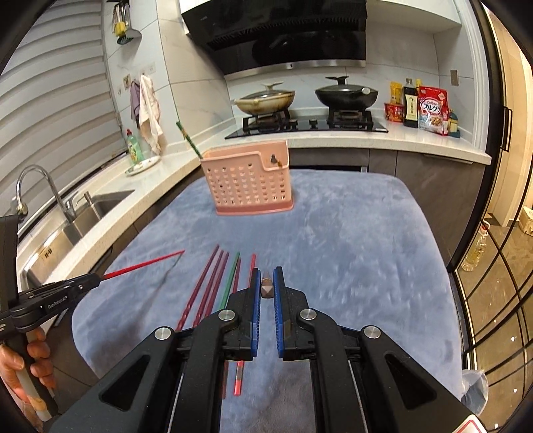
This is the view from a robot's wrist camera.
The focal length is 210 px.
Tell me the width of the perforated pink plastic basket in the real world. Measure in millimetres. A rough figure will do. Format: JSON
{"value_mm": 180}

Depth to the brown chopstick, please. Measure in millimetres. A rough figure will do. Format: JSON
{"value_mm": 115}

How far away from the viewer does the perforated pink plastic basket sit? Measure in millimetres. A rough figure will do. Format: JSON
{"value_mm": 430}

